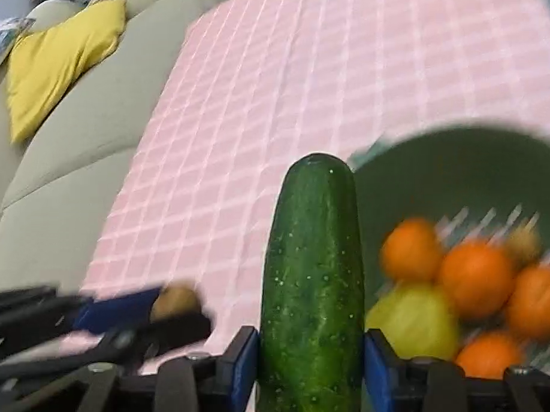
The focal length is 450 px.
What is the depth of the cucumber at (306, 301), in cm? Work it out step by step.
Actual size ~ 3.2 cm
Endpoints: (261, 299), (364, 305)
Size in pixels = sqrt((364 - 261)**2 + (305 - 299)**2) = 103 px
Distance = focal length * actual size / size in pixels = 450 * 3.2 / 103 = 14.0 cm
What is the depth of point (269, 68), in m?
0.60
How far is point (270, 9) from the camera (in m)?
0.73
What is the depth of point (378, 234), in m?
0.32
